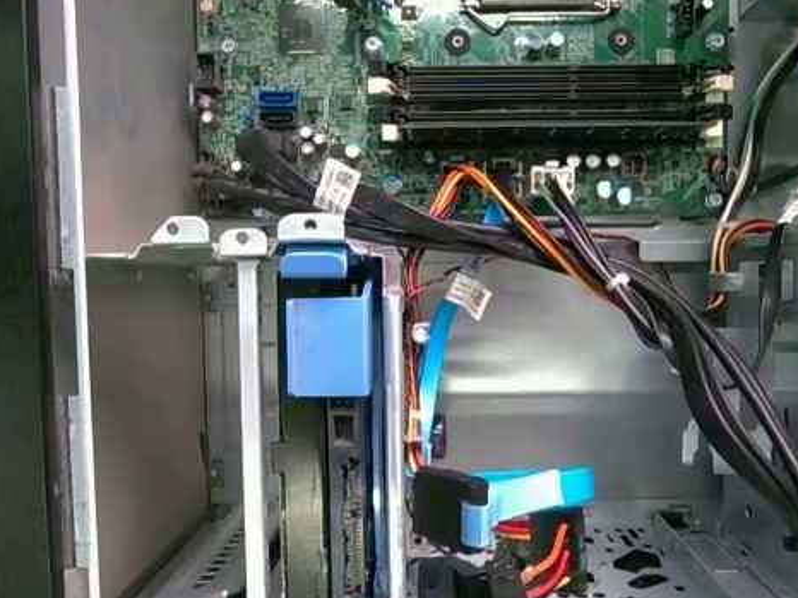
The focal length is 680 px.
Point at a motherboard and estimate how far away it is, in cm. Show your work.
Pixel: (404, 38)
Edge pixels: (199, 60), (726, 60)
Size in the image = 726 - 199 = 527 px
True size: about 24.0 cm
Distance from the camera = focal length * true size / size in the image = 680 * 24.0 / 527 = 31.0 cm
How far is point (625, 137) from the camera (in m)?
0.302
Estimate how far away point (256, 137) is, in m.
0.265
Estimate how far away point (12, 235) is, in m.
0.161
